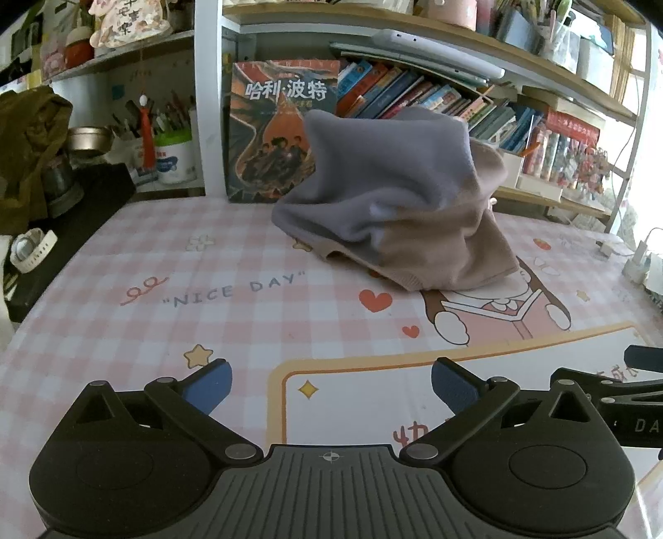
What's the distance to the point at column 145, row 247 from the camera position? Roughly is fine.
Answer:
Depth: 36 centimeters.
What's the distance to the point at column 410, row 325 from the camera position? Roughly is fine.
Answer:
Depth: 28 centimeters.
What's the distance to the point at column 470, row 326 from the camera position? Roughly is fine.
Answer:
Depth: 29 centimeters.
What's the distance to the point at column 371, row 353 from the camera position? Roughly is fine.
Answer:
Depth: 26 centimeters.
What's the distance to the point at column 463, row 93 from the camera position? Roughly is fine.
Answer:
Depth: 49 centimeters.
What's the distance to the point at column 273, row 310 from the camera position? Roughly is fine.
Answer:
Depth: 29 centimeters.
